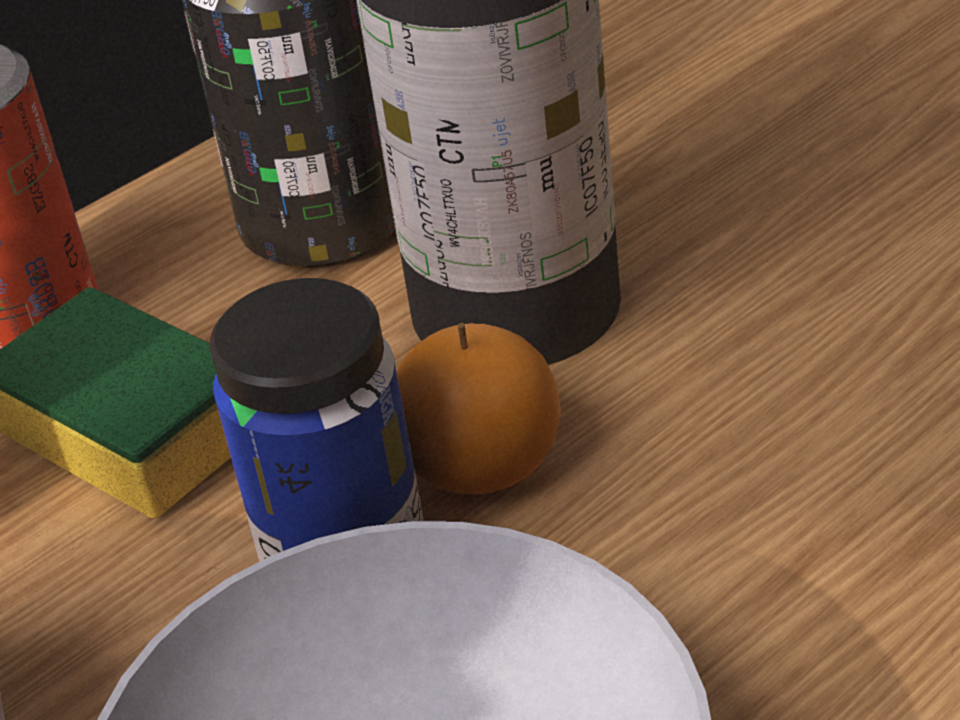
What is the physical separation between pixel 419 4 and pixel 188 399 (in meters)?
0.17

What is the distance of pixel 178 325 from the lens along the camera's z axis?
752 mm

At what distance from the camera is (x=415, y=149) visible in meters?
0.65

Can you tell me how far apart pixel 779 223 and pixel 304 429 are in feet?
0.93

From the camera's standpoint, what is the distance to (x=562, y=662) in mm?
561

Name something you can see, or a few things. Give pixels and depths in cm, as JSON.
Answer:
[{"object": "sponge", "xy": [115, 400], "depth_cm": 66.2}]

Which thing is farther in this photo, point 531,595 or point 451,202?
point 451,202

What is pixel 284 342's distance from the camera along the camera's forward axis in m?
0.57

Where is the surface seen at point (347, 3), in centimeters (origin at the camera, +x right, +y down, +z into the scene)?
(-5.3, -14.2, 70.2)

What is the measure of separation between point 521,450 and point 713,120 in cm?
26.9

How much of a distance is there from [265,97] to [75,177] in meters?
1.34

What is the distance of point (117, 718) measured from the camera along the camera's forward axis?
0.53 m

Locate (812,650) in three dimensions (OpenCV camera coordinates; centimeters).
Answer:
(10.9, 9.5, 57.9)

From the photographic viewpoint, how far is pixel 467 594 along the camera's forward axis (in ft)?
1.89

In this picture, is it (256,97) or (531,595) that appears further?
(256,97)

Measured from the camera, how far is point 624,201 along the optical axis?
0.79 meters

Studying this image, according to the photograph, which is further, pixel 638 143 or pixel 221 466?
pixel 638 143

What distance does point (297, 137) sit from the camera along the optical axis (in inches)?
28.47
